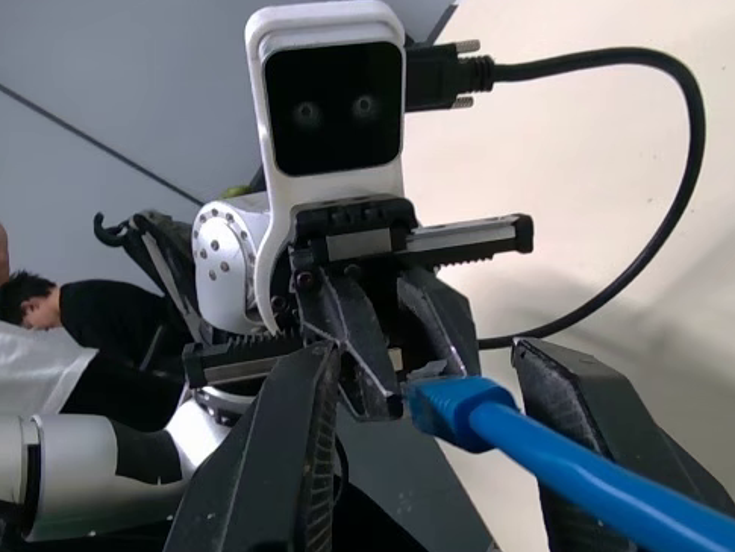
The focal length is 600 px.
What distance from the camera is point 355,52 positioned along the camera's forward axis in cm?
16.6

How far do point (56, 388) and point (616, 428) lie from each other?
2.913 feet

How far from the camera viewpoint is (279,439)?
0.07 metres

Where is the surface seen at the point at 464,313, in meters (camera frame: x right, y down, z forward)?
(0.023, 0.009, 0.142)

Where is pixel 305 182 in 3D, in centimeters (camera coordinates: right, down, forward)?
(-1.9, -2.8, 18.6)

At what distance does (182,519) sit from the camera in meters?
0.06

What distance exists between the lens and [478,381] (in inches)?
3.54

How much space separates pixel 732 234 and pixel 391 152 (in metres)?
0.18

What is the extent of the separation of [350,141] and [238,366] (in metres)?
0.08

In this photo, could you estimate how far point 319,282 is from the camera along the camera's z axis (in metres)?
0.17

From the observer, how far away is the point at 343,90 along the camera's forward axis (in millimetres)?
171

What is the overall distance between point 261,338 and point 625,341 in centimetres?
18.8

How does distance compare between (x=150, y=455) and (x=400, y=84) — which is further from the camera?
(x=150, y=455)

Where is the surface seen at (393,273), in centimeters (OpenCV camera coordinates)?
(0.8, -0.1, 18.0)

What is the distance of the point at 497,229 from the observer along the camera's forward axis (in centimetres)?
18.2

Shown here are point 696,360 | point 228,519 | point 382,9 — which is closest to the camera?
point 228,519

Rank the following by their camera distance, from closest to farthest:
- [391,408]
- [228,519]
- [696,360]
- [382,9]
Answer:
[228,519], [391,408], [382,9], [696,360]

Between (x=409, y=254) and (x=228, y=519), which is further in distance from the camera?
(x=409, y=254)

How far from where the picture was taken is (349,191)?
0.624 feet

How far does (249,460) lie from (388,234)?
0.12 m

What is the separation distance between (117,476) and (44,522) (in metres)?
0.04

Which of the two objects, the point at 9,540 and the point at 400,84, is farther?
the point at 9,540

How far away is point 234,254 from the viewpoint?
0.852ft
